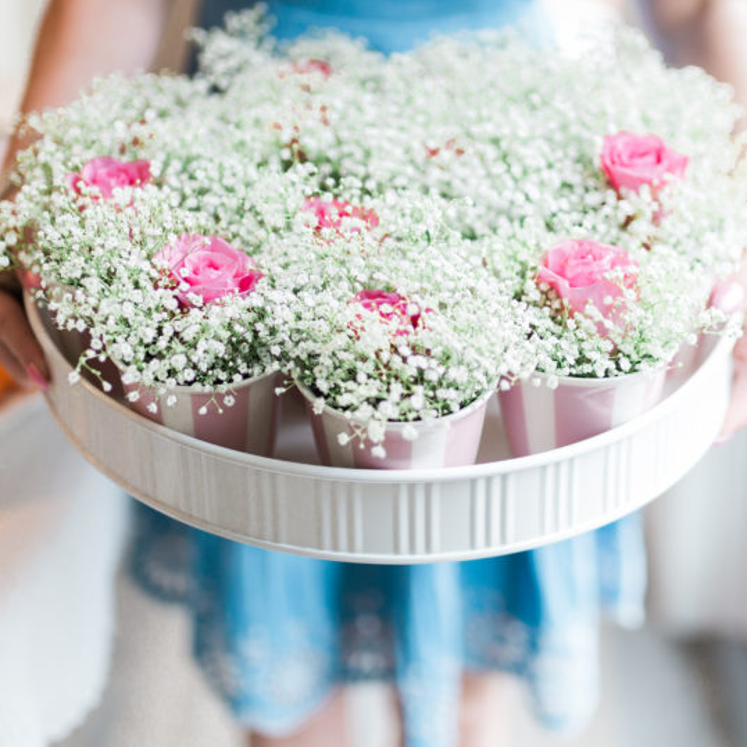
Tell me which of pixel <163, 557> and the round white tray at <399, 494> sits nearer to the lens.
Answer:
the round white tray at <399, 494>
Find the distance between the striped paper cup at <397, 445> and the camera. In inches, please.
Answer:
38.7 in
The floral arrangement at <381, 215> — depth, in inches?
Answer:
40.6 in
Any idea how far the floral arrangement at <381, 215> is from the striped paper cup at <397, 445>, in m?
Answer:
0.127 m
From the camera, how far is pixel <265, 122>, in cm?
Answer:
113.5 cm
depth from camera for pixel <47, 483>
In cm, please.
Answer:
138.8 cm
